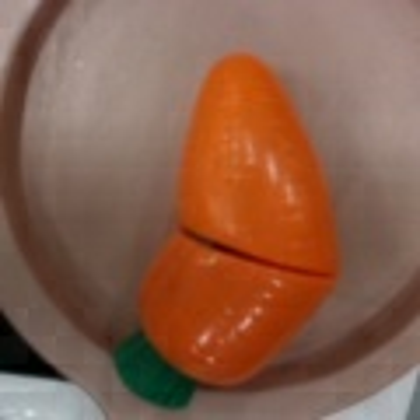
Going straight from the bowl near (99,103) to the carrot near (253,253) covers 5.6 cm.
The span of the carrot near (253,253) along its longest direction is 6.5 cm.
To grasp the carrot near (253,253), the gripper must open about 3.5 cm.
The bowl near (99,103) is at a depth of 13.4 cm.
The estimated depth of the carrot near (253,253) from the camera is 11.4 cm.
